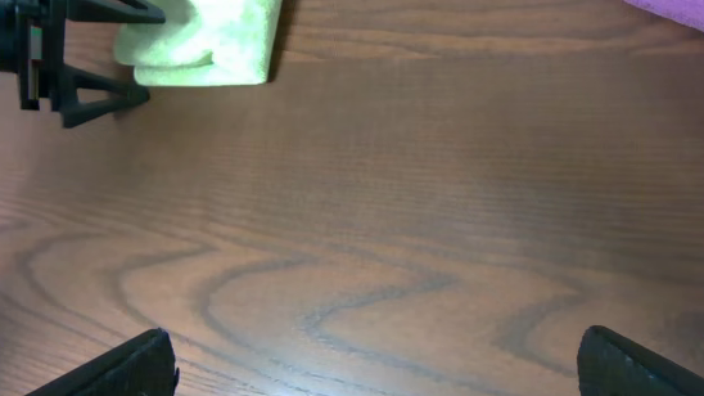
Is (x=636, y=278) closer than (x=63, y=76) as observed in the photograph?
Yes

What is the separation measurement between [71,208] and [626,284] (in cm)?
47.3

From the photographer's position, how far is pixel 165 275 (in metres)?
0.355

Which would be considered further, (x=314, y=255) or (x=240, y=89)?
(x=240, y=89)

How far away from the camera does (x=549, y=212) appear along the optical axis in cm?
27.6

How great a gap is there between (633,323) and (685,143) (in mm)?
124

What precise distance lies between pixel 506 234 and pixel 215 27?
0.302m

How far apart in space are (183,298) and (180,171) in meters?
0.116

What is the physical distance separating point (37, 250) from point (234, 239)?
0.704 feet

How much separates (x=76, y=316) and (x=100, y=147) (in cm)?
16.6

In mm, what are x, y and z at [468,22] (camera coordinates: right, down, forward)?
(97, -146, 344)

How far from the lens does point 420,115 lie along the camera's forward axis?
331 millimetres

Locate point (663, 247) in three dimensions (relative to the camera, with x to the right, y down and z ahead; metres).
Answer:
(0.194, 0.031, 0.248)

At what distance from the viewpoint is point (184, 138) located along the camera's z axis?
39.7 centimetres

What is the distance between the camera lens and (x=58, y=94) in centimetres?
37.9

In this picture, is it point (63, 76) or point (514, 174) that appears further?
point (63, 76)

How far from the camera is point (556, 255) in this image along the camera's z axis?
26.6cm

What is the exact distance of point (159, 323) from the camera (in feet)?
1.120

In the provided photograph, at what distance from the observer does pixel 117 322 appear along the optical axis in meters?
0.354

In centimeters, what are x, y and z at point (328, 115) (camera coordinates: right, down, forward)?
(-2.0, -7.0, 35.8)

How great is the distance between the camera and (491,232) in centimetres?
28.4

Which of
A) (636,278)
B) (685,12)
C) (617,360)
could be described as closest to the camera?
(617,360)

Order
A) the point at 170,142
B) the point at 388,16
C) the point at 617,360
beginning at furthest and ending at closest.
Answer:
the point at 170,142
the point at 388,16
the point at 617,360
